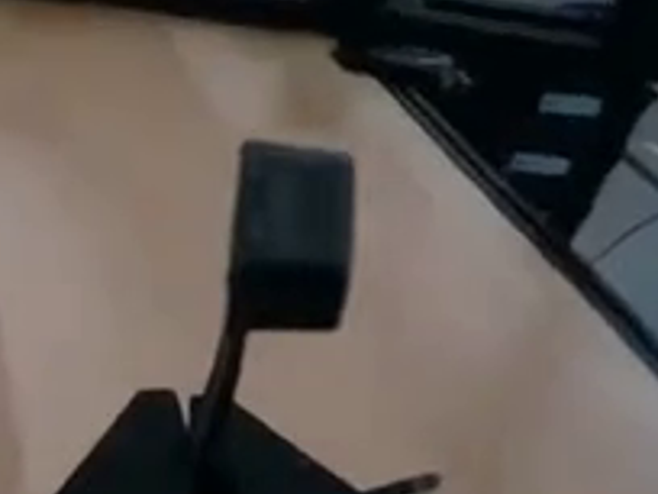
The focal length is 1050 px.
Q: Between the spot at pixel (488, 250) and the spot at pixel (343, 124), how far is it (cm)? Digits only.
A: 11.5
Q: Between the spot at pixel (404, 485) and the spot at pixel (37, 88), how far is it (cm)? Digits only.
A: 26.7
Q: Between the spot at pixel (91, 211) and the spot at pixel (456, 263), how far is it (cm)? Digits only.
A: 15.4
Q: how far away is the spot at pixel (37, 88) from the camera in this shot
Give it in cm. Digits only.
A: 47.6
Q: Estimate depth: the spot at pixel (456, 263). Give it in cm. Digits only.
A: 45.3
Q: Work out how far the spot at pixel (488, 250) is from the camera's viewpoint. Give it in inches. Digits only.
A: 18.7
